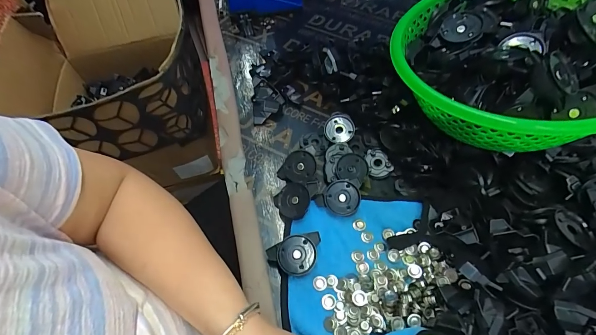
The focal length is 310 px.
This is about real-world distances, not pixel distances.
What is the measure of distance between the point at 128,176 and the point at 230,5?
0.49 metres

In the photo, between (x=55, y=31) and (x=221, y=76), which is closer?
(x=221, y=76)

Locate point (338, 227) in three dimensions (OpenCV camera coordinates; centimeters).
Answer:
(5.0, 7.3, 37.7)

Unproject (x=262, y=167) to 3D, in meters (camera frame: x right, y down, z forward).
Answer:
(-0.049, 0.000, 0.428)

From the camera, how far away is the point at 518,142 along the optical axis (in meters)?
0.30

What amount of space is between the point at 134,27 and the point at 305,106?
0.56 m

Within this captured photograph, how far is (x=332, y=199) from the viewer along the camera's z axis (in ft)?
1.25

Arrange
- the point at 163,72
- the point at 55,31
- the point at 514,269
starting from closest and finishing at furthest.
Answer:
1. the point at 514,269
2. the point at 163,72
3. the point at 55,31

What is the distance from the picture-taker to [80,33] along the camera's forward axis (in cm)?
75.1

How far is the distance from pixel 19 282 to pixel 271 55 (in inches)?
17.86

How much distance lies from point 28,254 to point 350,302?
10.86 inches

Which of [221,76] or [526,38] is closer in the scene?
[526,38]

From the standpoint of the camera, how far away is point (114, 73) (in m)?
0.82

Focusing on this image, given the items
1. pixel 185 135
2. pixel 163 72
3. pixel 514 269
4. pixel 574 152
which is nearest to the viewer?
pixel 514 269

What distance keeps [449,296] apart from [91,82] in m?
0.93

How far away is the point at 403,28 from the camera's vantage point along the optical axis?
368 millimetres

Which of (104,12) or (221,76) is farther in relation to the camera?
(104,12)

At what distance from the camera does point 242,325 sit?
249 millimetres

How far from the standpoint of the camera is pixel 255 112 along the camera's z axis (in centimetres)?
46.7

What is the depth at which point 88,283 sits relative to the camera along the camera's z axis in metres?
0.23

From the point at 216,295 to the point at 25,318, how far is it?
0.13 m

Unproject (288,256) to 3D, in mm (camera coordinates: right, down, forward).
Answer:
(-10, 98, 340)

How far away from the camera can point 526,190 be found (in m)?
0.34
